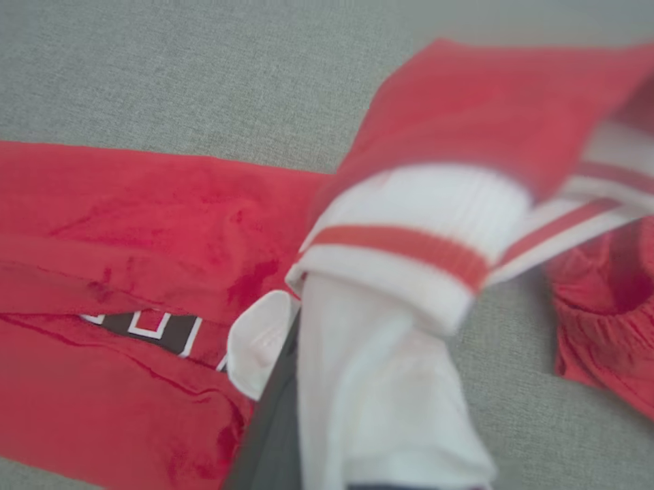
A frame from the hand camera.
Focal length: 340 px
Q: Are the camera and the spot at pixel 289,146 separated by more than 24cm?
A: nope
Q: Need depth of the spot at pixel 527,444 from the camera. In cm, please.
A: 15.0
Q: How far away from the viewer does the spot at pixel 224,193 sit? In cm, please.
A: 16.7
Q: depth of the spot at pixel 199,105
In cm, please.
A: 18.9
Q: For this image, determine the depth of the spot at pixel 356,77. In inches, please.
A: 8.2
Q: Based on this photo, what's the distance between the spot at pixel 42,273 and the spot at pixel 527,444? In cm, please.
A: 23.6
